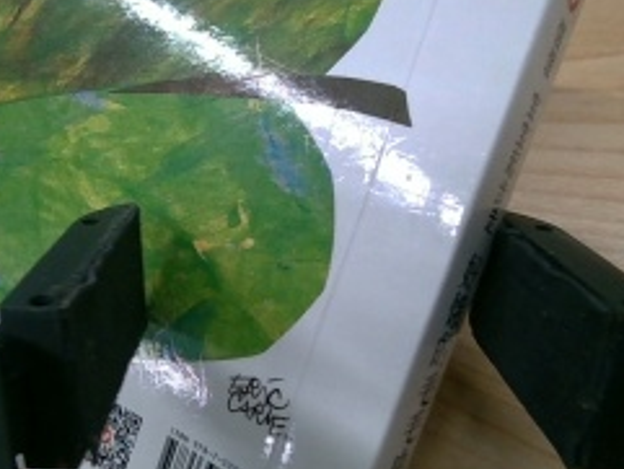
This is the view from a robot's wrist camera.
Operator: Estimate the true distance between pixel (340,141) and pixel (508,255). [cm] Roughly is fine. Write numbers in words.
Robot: Three centimetres.
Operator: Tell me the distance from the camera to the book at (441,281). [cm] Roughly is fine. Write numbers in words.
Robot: Eight centimetres.
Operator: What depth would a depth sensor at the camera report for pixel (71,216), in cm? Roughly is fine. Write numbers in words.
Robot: Ten centimetres.
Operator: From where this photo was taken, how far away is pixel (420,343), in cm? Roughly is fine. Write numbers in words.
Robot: Eight centimetres.
